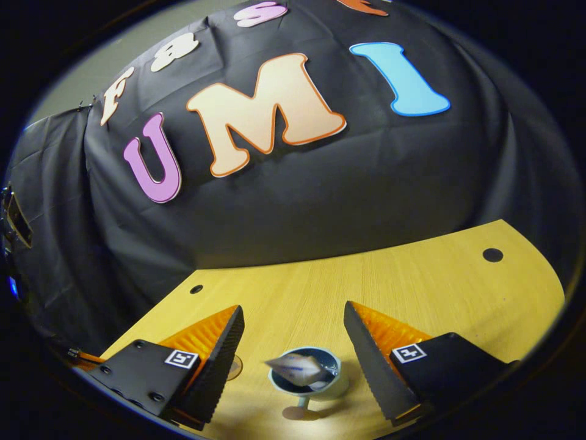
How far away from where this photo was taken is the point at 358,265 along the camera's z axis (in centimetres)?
43.8

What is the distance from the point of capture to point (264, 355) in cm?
25.8

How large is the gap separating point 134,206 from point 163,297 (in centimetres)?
51.5

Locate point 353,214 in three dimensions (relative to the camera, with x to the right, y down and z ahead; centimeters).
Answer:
(14.6, -1.5, 45.6)

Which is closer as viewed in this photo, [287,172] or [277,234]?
[287,172]

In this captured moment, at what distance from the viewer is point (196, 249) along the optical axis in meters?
0.630

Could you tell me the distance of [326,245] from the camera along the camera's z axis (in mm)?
511

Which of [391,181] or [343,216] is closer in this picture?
[391,181]

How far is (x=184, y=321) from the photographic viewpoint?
15.64 inches

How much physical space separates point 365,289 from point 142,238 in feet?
2.756

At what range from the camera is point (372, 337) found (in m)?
0.086

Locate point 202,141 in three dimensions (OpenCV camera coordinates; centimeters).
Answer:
(-24.7, -24.5, 45.6)

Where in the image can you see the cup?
[329,386]

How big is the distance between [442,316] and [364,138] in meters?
0.417

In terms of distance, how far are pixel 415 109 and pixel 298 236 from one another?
1.541 feet

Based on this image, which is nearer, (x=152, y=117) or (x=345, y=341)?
(x=345, y=341)

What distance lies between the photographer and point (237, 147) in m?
0.447

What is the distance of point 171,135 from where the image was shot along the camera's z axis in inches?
17.90

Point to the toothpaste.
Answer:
(296, 366)
